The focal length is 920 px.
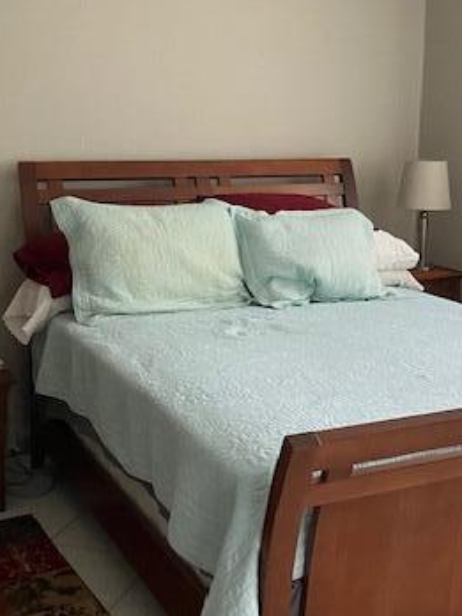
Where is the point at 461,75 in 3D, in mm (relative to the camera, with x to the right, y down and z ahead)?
(1103, -1115, 4284)

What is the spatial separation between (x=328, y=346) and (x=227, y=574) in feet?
3.81

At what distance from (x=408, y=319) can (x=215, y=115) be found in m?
1.40

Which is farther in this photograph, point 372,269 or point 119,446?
point 372,269

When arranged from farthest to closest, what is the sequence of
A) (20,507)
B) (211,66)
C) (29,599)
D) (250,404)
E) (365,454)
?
(211,66)
(20,507)
(29,599)
(250,404)
(365,454)

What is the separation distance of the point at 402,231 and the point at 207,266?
159 centimetres

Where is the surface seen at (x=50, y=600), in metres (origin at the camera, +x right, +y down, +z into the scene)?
(-0.52, 0.85, 2.78)

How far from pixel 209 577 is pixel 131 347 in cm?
93

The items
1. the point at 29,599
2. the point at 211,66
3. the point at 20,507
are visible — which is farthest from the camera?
the point at 211,66

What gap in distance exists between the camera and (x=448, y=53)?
4351 mm

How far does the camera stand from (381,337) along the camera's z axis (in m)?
3.05

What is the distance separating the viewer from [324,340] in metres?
3.00

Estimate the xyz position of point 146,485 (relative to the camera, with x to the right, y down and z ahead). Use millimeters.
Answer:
(-231, 484, 2579)

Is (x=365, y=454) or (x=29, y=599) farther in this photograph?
(x=29, y=599)

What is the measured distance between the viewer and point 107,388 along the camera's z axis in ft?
9.25

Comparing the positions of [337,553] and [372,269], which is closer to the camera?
[337,553]

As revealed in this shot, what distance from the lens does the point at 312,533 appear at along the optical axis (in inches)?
74.1

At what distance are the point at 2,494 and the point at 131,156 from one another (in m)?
1.49

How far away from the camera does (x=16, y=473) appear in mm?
3706

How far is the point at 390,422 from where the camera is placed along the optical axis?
6.12 ft

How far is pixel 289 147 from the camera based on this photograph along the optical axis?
431cm

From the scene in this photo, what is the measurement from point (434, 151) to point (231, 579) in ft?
10.2

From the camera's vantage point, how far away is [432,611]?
208cm
